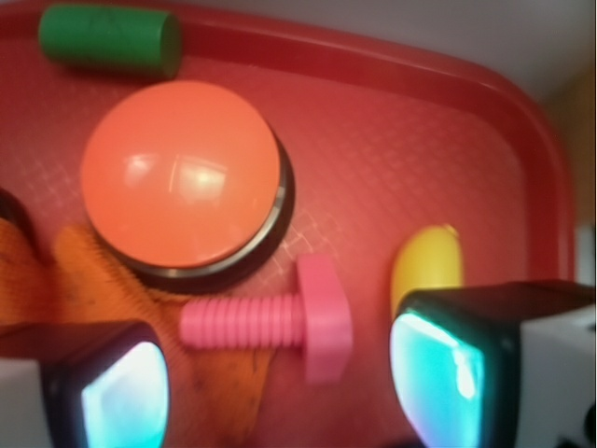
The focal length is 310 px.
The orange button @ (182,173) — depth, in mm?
103 mm

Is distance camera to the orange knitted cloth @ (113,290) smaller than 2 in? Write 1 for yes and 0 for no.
0

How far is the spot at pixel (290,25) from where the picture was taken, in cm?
14.5 cm

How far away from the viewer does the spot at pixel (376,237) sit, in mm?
138 mm

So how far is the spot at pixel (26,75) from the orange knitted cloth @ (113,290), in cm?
13.3 cm

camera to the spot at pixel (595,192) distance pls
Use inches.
5.2 in

